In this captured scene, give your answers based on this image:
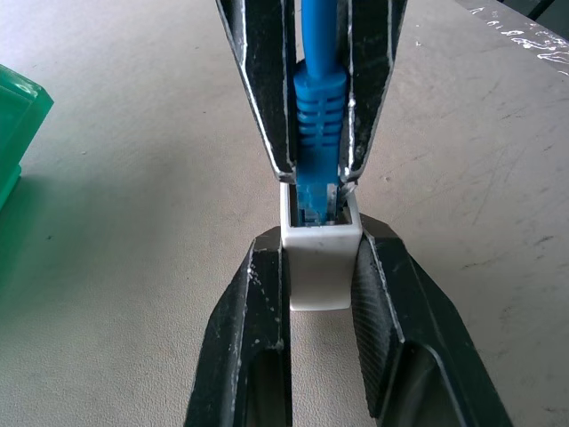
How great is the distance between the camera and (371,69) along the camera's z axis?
59 mm

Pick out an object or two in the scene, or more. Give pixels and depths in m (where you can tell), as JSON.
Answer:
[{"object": "white coupler", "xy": [317, 271], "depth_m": 0.086}, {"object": "blue cable", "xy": [319, 107]}]

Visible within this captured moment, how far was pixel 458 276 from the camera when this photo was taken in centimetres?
10.3

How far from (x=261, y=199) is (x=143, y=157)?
0.064 m

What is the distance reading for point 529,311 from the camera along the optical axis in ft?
0.306

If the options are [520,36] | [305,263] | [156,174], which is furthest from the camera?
[520,36]

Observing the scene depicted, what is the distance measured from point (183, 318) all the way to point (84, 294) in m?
0.037

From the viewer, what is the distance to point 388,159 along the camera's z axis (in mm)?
138

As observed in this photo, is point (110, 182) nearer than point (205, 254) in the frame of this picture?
No

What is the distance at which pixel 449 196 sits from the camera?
123 mm

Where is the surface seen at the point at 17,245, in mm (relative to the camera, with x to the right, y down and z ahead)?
(-101, 12, 132)

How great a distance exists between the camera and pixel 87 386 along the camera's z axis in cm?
9.5

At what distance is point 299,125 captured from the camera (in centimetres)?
6.4

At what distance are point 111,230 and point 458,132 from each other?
0.142 metres

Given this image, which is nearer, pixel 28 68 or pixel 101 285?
pixel 101 285

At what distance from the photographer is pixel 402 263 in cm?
7.0

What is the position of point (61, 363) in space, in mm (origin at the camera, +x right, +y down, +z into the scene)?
(-64, 43, 101)

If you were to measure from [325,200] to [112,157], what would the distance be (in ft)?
0.401
